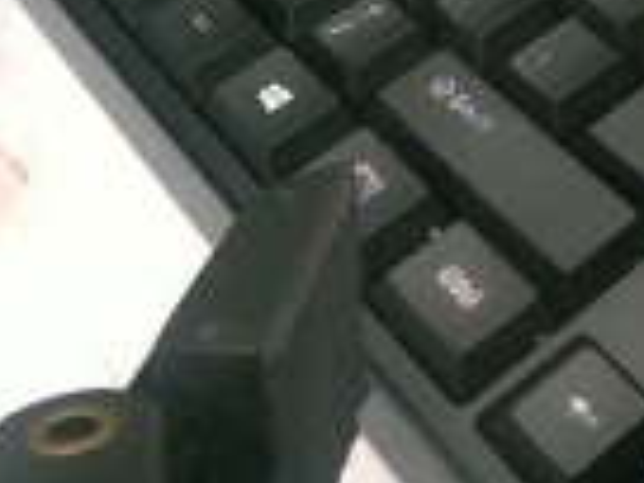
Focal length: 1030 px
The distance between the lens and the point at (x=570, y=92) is 0.154 m.
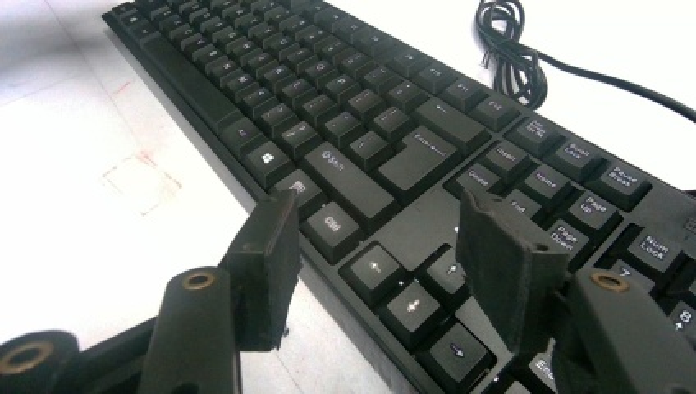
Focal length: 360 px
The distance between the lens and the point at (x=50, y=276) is 0.157 m.
